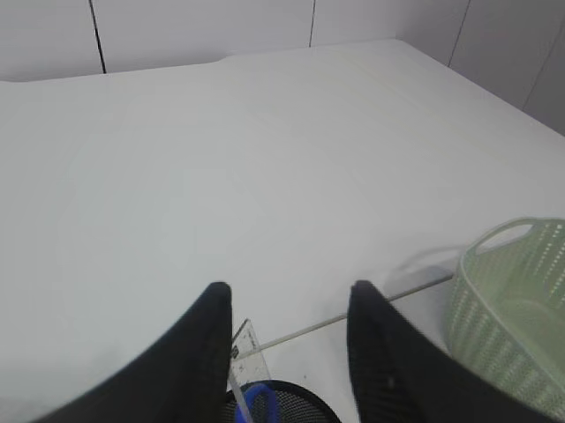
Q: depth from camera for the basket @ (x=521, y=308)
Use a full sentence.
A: Relative to the camera, the basket @ (x=521, y=308) sits at a depth of 413 mm.
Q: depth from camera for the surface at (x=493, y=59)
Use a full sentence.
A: Relative to the camera, the surface at (x=493, y=59) sits at a depth of 1108 mm.
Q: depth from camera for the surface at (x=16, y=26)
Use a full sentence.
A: Relative to the camera, the surface at (x=16, y=26) sits at a depth of 666 mm.
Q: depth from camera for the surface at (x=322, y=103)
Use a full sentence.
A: Relative to the camera, the surface at (x=322, y=103) sits at a depth of 708 mm.
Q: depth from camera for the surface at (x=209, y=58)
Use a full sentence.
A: Relative to the camera, the surface at (x=209, y=58) sits at a depth of 821 mm.
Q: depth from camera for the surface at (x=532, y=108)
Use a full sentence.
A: Relative to the camera, the surface at (x=532, y=108) sits at a depth of 1246 mm.
